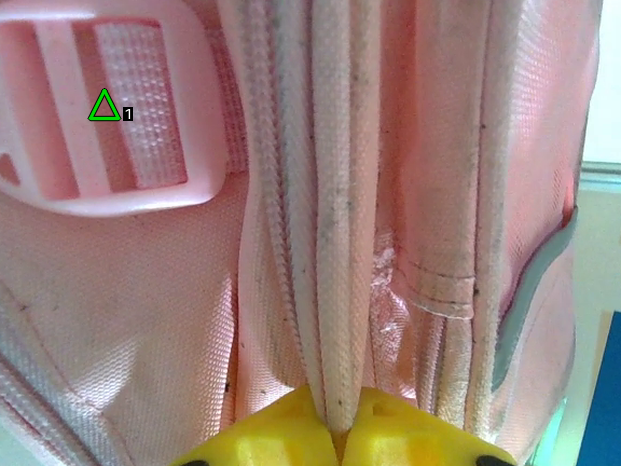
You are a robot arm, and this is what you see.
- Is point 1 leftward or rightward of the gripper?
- Left.
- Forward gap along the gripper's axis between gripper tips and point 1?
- 8 mm.
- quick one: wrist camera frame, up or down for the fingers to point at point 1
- Up.
